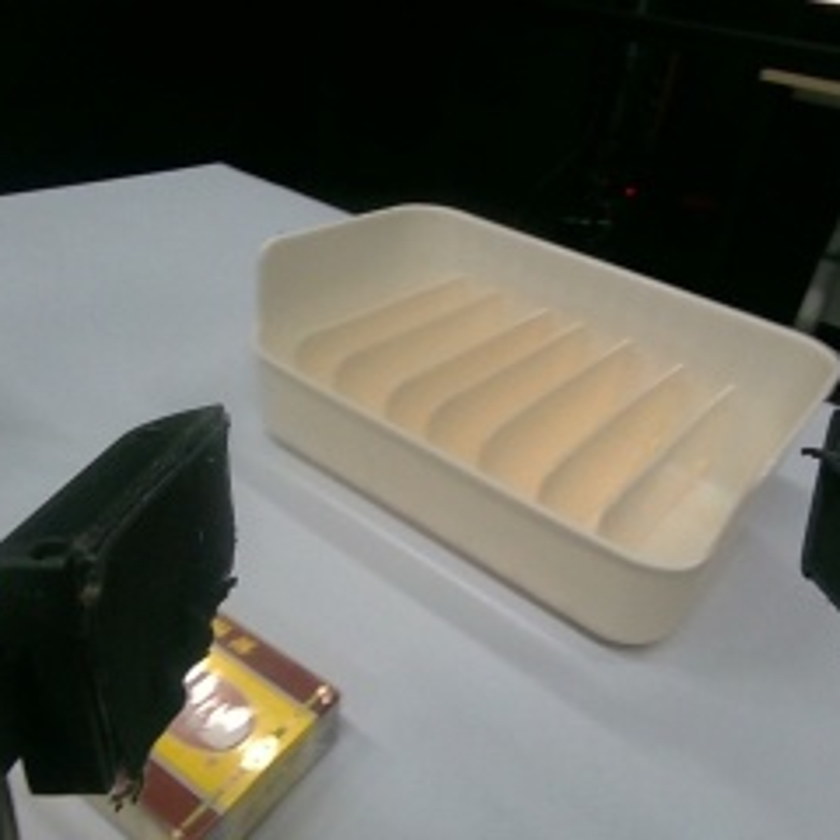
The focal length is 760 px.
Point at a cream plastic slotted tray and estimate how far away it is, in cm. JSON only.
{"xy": [554, 407], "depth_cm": 32.4}
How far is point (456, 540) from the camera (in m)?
0.313
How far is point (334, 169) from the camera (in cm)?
172.2
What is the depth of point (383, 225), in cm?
40.1
